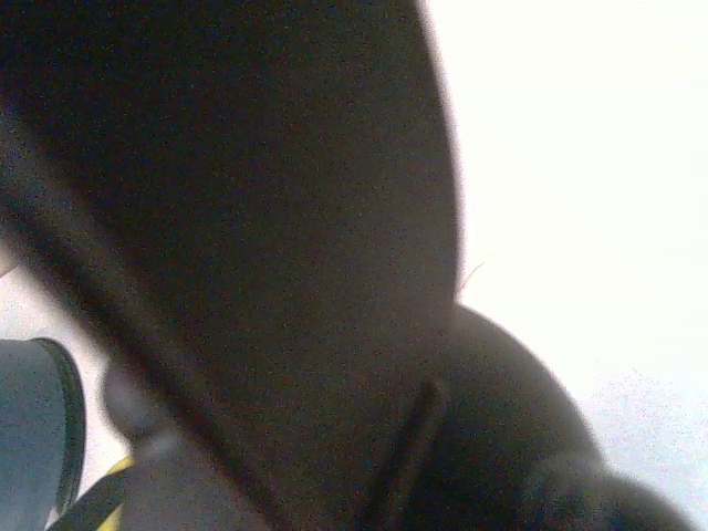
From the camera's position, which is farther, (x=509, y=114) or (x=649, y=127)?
(x=509, y=114)

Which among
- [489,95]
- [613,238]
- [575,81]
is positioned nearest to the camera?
[613,238]

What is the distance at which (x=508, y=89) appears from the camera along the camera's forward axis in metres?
0.248

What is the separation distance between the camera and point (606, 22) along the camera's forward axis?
0.229 m

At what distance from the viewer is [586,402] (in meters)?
0.189

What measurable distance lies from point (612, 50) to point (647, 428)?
0.185 meters

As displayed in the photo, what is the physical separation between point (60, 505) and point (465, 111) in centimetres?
42.4

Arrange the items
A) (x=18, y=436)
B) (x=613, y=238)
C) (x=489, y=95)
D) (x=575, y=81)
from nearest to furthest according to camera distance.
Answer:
(x=613, y=238) → (x=575, y=81) → (x=489, y=95) → (x=18, y=436)

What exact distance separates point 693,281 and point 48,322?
0.531m

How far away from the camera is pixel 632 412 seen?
0.179 m

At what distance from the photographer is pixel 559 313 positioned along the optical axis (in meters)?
0.204

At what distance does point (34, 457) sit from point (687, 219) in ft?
1.490

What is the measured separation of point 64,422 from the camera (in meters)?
0.362

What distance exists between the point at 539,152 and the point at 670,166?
59 mm

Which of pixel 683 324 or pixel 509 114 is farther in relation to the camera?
pixel 509 114

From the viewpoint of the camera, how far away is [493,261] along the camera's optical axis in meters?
0.227

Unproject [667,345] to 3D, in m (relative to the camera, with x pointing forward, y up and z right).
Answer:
(0.179, -0.033, 0.131)

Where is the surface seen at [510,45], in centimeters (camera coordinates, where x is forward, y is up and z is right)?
(25.5, 13.0, 9.4)

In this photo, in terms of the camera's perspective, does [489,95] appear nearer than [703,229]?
No

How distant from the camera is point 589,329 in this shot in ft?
0.641

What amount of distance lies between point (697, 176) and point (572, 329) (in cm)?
8.5

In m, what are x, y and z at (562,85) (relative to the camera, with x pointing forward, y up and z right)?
(0.232, 0.097, 0.113)

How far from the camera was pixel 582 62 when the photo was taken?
0.230 m
